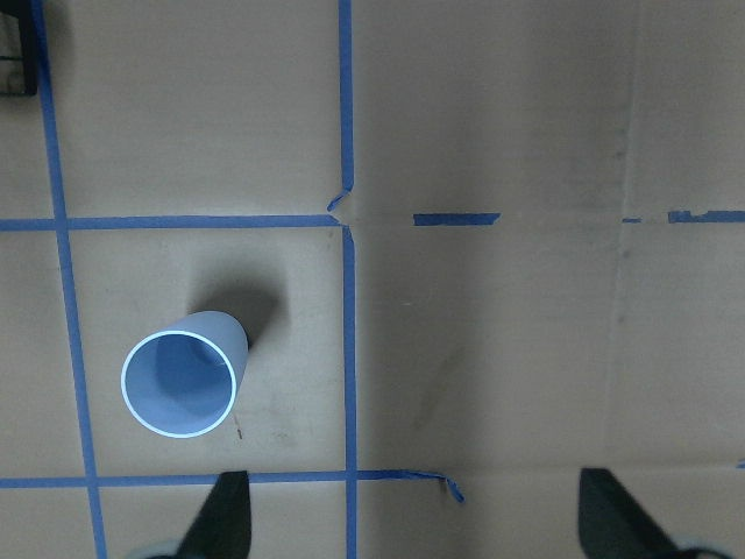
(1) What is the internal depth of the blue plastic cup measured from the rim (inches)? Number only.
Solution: 4.0
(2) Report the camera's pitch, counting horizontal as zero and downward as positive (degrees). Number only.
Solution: 78
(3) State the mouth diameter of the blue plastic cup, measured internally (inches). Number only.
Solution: 2.9
